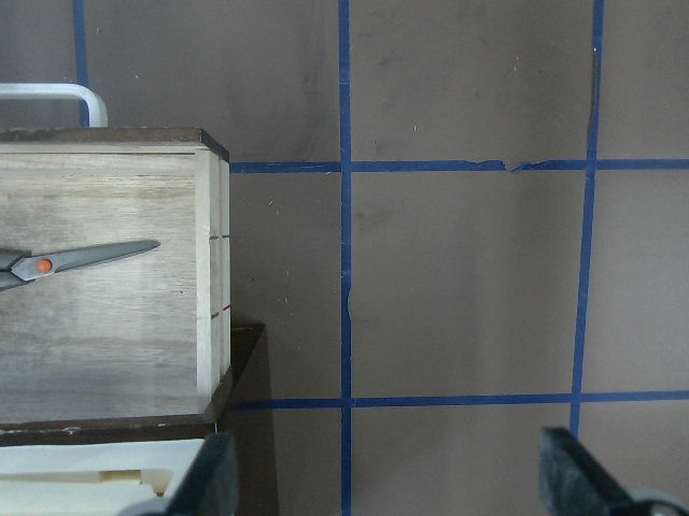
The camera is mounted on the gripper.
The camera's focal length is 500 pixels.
1. Say the move that gets the fingers lined up with the handle at (11, 90). A rough figure will do.
Shift it 9in left and 6in up.
2. Before approaching the scissors at (23, 268), how far must I move horizontally and vertically to be lined up? A rough figure will do.
10in left and 1in up in the gripper's frame.
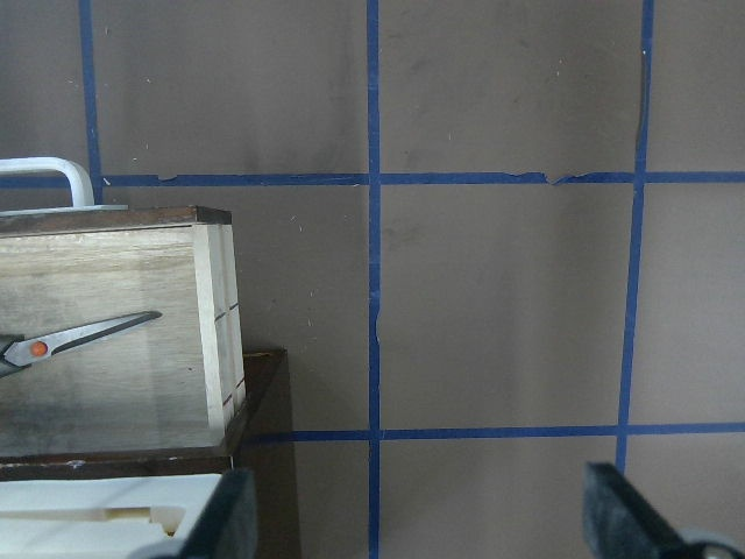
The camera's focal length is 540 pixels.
3. Say the move that gets the fingers lined up with the handle at (86, 197). A rough figure will do.
Shift it 9in left and 4in up.
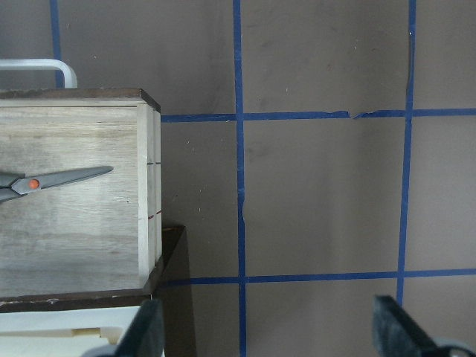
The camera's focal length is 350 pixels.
4. Say the move that gets the fingers lined up with the handle at (42, 63). A rough figure will do.
Shift it 8in left and 6in up.
